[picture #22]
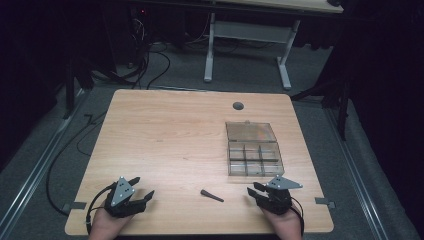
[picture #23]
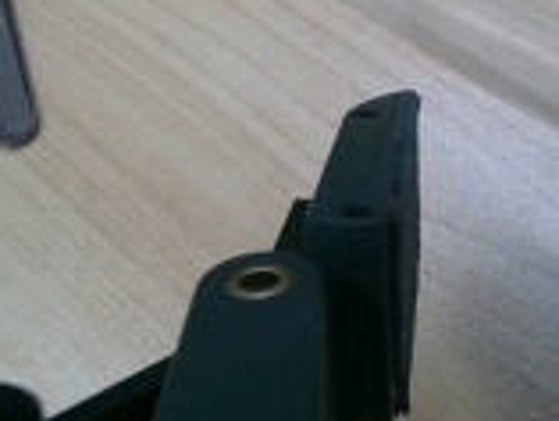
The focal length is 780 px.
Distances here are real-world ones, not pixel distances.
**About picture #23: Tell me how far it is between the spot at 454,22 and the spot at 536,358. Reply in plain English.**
The actual distance between the spot at 454,22 and the spot at 536,358 is close to 68 mm.

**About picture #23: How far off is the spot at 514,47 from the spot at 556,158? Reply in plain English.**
Between the spot at 556,158 and the spot at 514,47, the distance is 26 mm.

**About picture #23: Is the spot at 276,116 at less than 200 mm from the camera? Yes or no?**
yes

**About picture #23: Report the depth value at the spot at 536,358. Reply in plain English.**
Relative to the camera, the spot at 536,358 sits at a depth of 110 mm.

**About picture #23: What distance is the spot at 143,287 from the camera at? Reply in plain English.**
From the lens, the spot at 143,287 is about 136 mm away.

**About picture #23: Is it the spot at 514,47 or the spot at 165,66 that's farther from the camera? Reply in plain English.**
Of the spot at 514,47 and the spot at 165,66, the one farther from the camera is the spot at 165,66.

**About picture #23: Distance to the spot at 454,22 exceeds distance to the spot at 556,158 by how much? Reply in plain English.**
Seen from the camera, the spot at 454,22 lies further off than the spot at 556,158 by about 21 mm.

